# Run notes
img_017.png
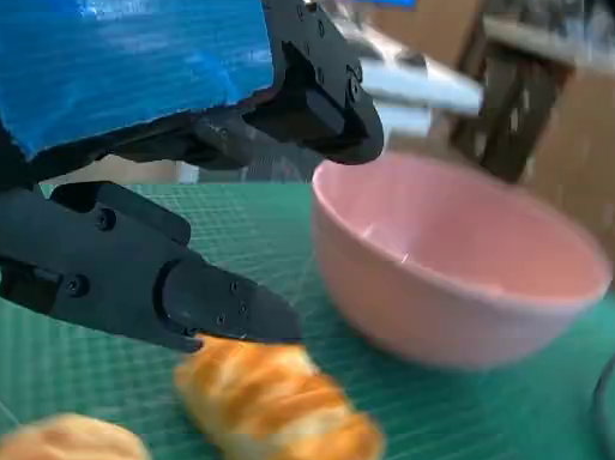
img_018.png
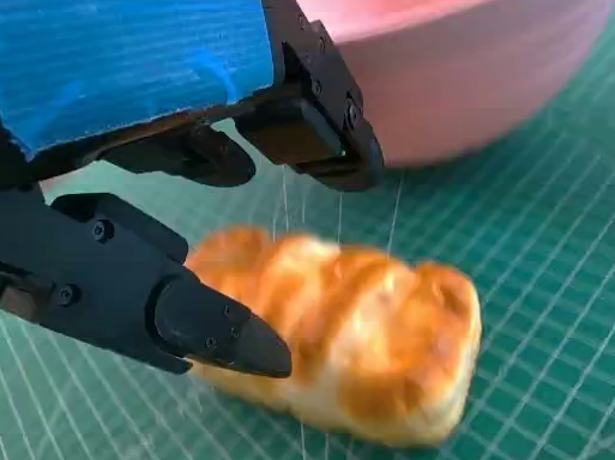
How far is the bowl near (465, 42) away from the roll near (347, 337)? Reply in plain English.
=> The bowl near (465, 42) and the roll near (347, 337) sit about 104 mm from each other.
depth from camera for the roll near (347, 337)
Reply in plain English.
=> The estimated depth of the roll near (347, 337) from the camera is 139 mm.
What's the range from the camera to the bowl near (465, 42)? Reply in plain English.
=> The bowl near (465, 42) has a depth from the camera of 157 mm.
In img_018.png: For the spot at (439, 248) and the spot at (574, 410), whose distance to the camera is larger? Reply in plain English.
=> From the camera's viewpoint, the farther of the spot at (439, 248) and the spot at (574, 410) is the spot at (439, 248).
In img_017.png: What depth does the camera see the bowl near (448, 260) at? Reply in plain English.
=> The picture puts the bowl near (448, 260) at a depth of 391 mm.
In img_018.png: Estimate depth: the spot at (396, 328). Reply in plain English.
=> Seen from the camera, the spot at (396, 328) lies at a depth of 144 mm.
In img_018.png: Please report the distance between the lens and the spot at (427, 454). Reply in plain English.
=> The distance from the camera to the spot at (427, 454) comes out to 144 mm.
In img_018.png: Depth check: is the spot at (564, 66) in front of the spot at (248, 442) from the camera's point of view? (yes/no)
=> No.
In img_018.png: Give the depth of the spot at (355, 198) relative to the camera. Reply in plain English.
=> The distance between the lens and the spot at (355, 198) is 241 mm.
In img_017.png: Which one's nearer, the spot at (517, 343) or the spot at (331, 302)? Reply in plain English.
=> Of the spot at (517, 343) and the spot at (331, 302), the one in front from the camera's view is the spot at (517, 343).
